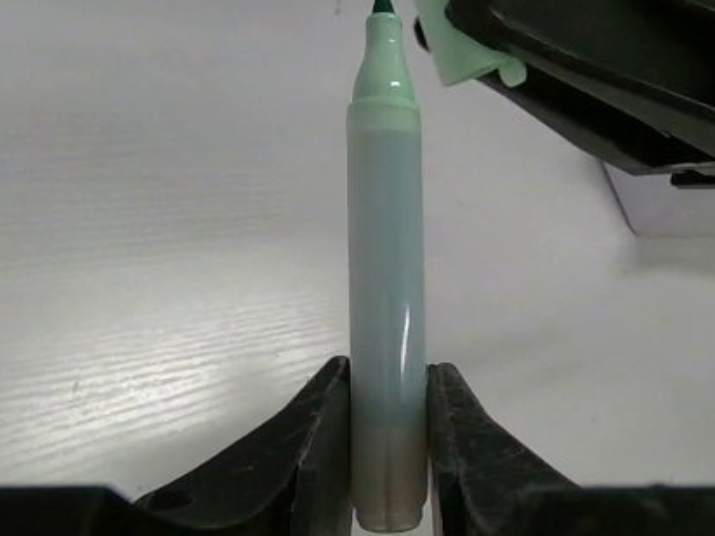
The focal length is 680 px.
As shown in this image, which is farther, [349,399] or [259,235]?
[259,235]

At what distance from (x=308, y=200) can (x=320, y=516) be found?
12.16 inches

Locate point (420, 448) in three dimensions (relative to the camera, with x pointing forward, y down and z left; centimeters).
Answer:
(9.2, 2.5, -0.9)

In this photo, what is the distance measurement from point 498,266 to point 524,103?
0.24m

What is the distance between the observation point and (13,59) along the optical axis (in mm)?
328

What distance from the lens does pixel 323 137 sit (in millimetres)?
396

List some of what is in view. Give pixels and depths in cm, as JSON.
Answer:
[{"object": "uncapped mint marker", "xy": [386, 290], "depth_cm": 13.0}]

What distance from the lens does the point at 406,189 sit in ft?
0.44

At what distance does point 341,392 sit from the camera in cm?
12.1

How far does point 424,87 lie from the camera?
464 mm

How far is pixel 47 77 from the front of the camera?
1.090ft

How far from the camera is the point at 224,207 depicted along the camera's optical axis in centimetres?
34.1

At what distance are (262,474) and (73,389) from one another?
0.684 feet

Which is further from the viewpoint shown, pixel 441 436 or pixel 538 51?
pixel 538 51

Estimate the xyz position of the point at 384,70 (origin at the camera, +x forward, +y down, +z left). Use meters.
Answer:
(0.135, -0.039, -0.006)

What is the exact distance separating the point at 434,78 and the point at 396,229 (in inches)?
14.46

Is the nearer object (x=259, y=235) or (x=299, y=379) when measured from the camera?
(x=299, y=379)

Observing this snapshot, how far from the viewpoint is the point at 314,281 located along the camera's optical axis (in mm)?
344
